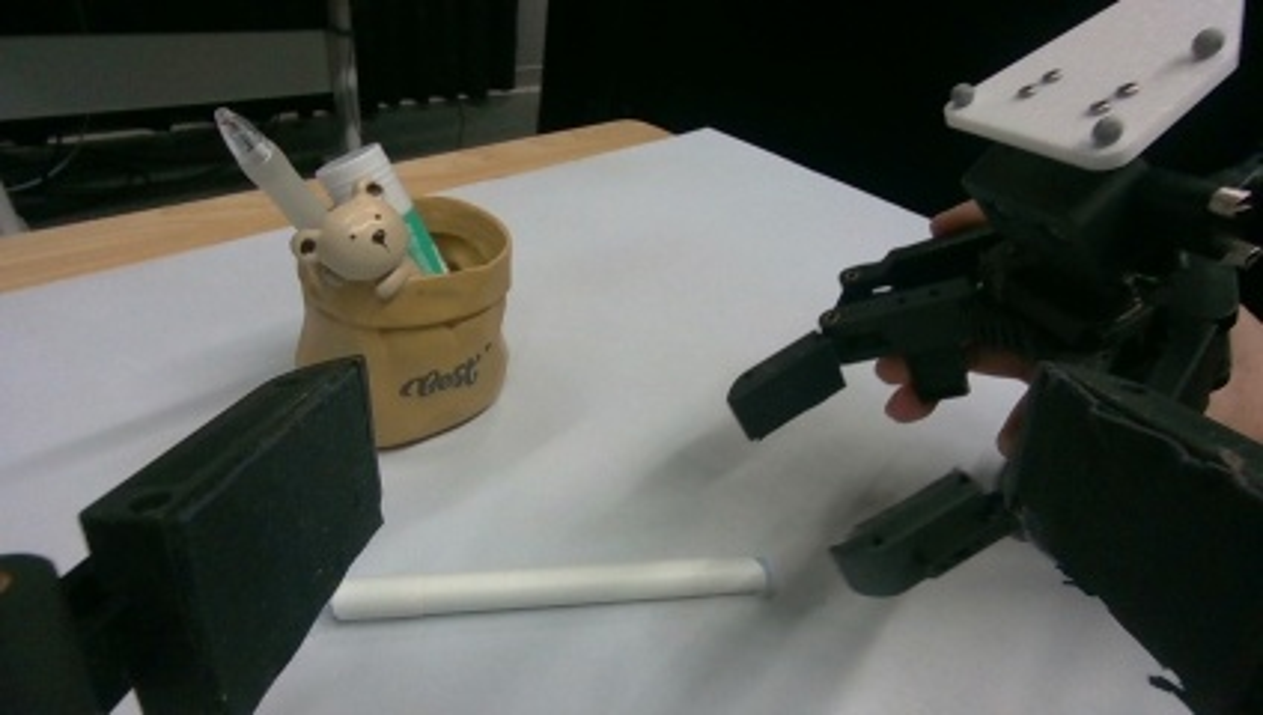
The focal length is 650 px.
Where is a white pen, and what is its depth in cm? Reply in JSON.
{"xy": [266, 165], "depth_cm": 18.2}
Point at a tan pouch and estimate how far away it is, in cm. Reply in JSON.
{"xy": [427, 338], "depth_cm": 23.3}
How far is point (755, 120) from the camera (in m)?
1.297
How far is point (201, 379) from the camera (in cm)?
27.2
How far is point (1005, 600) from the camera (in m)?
0.251
